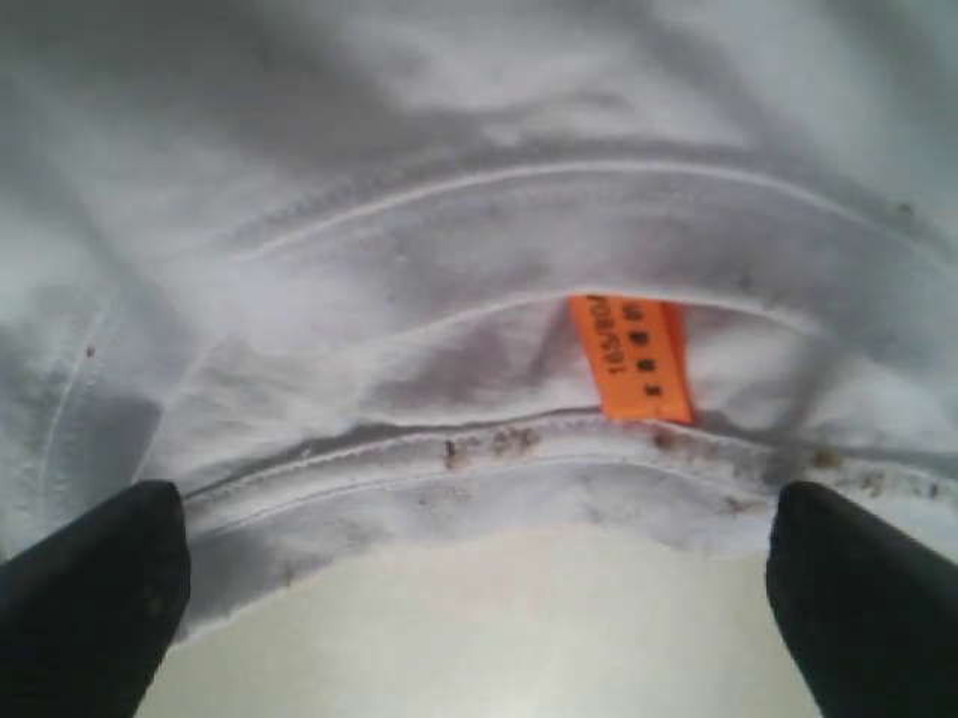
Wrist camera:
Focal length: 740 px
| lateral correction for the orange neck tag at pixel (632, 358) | right |
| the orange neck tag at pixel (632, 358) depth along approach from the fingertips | 0.3 in |
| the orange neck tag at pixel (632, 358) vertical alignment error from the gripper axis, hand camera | up by 1.1 in |
